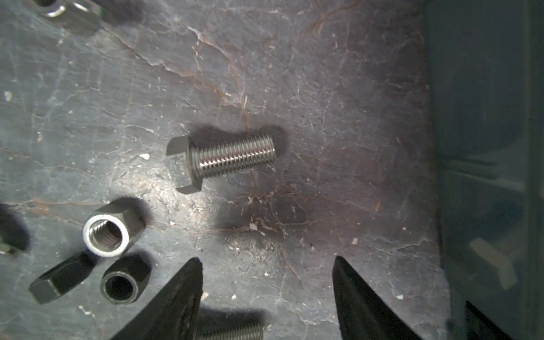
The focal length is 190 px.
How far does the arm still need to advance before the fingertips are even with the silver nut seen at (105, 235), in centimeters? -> 1.5 centimeters
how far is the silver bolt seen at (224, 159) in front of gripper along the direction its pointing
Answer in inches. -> 0.8 inches
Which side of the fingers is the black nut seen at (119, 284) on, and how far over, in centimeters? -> 8.4 centimeters left
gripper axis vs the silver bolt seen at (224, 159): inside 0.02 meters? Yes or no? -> No
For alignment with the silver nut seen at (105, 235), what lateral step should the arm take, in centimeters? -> 8.6 centimeters left
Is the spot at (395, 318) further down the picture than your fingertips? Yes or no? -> Yes
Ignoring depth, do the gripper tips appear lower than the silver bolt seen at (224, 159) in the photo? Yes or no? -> Yes
